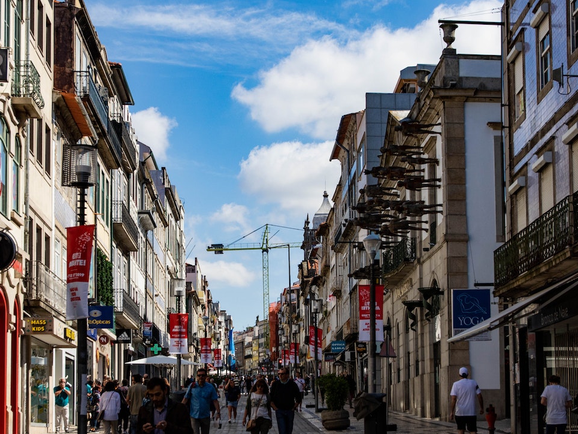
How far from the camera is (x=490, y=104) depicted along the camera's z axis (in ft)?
115

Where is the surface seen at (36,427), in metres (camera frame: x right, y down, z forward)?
(-7.43, 6.17, 32.10)

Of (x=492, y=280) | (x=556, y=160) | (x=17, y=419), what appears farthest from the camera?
(x=492, y=280)

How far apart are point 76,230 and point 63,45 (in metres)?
24.5

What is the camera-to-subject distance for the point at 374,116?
5628 centimetres

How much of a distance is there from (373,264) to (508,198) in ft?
13.5

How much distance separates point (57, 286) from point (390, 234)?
12724 millimetres

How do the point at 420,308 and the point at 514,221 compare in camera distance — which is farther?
the point at 420,308

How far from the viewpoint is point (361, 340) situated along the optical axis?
106 ft

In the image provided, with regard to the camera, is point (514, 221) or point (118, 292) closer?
point (514, 221)

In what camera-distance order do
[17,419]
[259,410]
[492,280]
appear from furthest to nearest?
[492,280] > [17,419] > [259,410]

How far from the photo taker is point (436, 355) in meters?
37.8

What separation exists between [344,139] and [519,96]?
41527mm

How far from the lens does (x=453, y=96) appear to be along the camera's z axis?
34.9 metres

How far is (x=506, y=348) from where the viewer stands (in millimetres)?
34154

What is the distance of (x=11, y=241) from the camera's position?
19032 mm

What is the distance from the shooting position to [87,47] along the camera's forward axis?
139 feet

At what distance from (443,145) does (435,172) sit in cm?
171

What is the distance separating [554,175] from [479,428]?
31.0 ft

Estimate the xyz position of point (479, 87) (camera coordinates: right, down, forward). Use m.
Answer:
(6.03, -4.09, 35.05)

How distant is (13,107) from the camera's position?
90.5 ft

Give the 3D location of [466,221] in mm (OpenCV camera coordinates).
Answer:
(5612, 143, 35004)

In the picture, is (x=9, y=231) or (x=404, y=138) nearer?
(x=9, y=231)
